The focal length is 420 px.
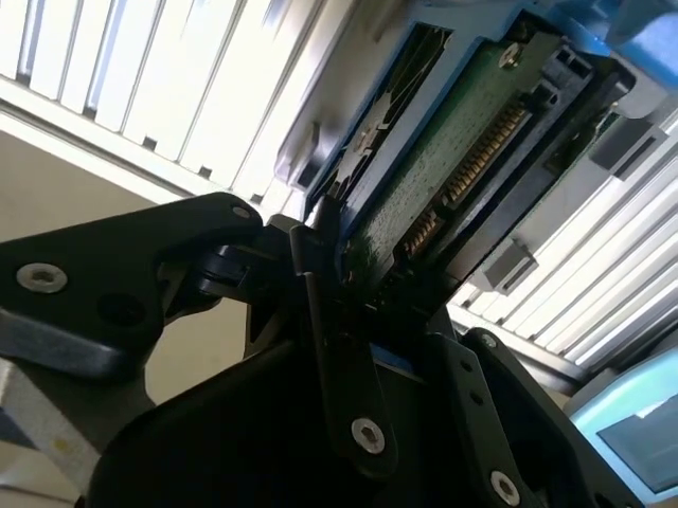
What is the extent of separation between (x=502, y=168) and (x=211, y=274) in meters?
0.072

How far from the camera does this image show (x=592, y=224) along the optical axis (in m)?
0.314

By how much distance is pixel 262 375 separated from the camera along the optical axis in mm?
78

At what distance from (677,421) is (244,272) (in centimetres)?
46.3

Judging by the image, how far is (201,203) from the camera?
10.6cm

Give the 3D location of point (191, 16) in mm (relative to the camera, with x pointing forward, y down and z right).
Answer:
(245, -139, -86)

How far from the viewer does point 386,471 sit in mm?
63

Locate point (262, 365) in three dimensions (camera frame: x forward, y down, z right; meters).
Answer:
(0.080, 0.022, -0.014)

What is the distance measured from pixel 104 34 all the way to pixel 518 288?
1.138ft

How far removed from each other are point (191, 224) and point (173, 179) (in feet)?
0.741

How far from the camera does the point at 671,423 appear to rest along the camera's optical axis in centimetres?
38.5

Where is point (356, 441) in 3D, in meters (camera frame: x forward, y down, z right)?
(0.065, 0.030, 0.003)

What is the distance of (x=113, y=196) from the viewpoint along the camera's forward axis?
12.21 inches

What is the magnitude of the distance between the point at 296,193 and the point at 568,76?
0.236m

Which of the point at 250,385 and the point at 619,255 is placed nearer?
the point at 250,385

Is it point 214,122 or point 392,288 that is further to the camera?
point 214,122

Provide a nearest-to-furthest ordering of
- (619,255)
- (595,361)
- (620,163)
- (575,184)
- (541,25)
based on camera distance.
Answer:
(541,25) < (620,163) < (575,184) < (619,255) < (595,361)

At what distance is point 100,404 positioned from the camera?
0.062 meters

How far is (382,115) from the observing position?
148 millimetres

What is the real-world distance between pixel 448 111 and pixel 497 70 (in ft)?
0.051

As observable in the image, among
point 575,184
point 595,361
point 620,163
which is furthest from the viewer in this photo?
point 595,361

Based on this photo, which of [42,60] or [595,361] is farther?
[595,361]

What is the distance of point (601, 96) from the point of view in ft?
0.264
